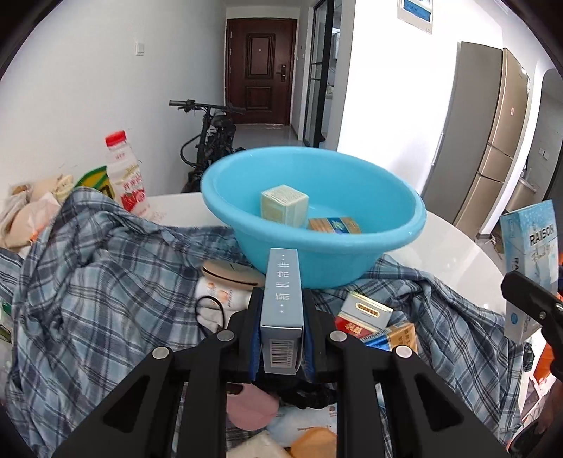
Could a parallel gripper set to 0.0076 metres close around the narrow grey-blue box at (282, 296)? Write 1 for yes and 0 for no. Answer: 0
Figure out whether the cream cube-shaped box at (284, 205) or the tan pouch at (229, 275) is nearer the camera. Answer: The tan pouch.
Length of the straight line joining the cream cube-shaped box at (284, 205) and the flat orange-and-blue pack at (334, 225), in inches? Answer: 3.7 inches.
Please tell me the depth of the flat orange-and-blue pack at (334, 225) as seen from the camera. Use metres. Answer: 0.355 metres.
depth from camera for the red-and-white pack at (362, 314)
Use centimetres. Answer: 20.8 centimetres.
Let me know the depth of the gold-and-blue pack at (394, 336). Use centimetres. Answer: 17.5 centimetres.
